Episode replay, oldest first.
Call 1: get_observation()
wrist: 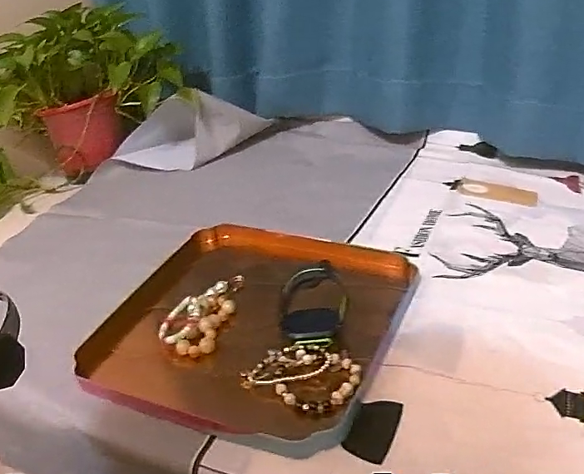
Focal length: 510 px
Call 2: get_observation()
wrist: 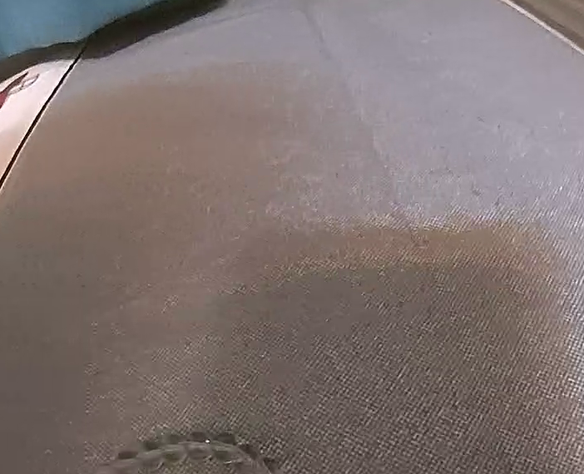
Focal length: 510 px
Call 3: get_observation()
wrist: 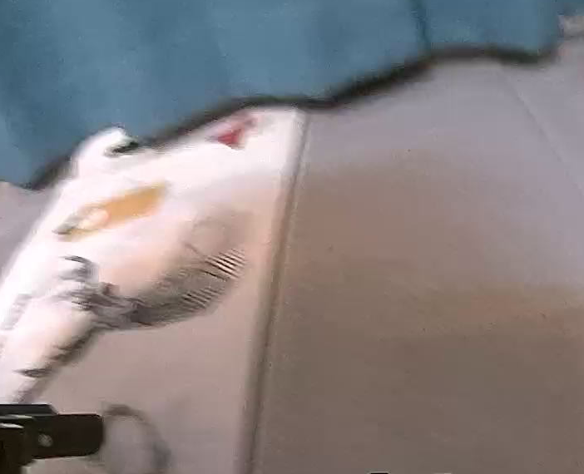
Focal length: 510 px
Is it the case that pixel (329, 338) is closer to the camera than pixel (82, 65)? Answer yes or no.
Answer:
Yes
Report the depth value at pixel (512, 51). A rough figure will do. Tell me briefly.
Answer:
Somewhere near 21 inches.
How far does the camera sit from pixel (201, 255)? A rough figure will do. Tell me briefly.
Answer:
Roughly 14 inches from the viewpoint.
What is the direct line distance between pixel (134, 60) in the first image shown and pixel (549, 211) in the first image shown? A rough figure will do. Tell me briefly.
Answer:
Roughly 25 inches in a straight line.
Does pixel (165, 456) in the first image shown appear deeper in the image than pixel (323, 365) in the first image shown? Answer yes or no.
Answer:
No
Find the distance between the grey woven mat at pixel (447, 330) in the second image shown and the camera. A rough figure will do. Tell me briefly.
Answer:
Roughly 5 inches.
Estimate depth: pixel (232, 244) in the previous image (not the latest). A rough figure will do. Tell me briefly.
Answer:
Roughly 7 inches.
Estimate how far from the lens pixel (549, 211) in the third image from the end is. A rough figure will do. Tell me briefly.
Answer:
It's roughly 24 inches from the lens.
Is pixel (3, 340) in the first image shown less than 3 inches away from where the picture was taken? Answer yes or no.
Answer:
No
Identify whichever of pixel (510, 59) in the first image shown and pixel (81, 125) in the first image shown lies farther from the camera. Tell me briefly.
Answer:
Farther: pixel (81, 125) in the first image shown
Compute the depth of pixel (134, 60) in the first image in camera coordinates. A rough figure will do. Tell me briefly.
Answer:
29 inches.
